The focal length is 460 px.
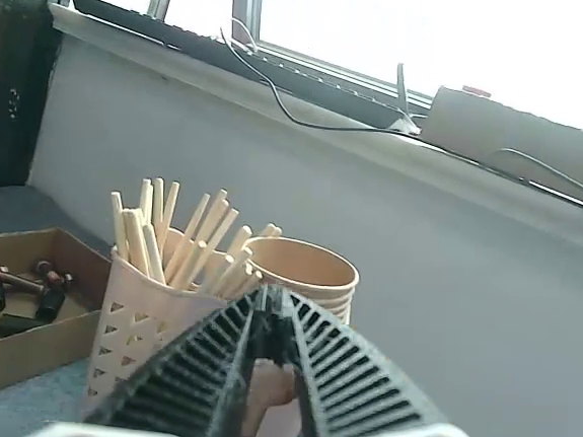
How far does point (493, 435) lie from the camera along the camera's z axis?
0.43 metres

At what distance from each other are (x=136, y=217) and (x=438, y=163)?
0.26 meters

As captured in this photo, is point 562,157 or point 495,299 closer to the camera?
point 562,157

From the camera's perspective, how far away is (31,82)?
2.246ft

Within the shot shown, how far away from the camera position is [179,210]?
0.59 meters

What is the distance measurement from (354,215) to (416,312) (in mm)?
115

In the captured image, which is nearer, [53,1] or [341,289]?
[341,289]

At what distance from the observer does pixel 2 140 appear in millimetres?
686

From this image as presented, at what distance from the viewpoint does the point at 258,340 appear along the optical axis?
0.11 m

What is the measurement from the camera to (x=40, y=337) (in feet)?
1.17

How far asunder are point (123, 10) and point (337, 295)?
481 millimetres

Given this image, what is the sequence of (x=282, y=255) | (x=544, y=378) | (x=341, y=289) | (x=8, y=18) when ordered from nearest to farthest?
1. (x=341, y=289)
2. (x=282, y=255)
3. (x=544, y=378)
4. (x=8, y=18)

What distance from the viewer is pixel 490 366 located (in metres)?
0.42

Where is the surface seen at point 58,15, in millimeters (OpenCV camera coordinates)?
(-324, -282, 641)

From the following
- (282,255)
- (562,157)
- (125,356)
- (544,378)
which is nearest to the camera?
(125,356)

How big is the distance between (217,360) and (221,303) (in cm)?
16.5

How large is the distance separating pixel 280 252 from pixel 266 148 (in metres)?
0.23

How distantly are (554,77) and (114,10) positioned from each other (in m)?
0.64

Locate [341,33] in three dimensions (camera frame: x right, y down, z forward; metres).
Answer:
(0.097, -0.361, 0.888)

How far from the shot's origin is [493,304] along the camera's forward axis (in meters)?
0.42

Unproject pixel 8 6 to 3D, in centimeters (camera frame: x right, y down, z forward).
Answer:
(-38.0, -28.5, 61.8)

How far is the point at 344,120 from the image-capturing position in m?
0.44

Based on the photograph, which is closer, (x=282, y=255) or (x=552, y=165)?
(x=282, y=255)
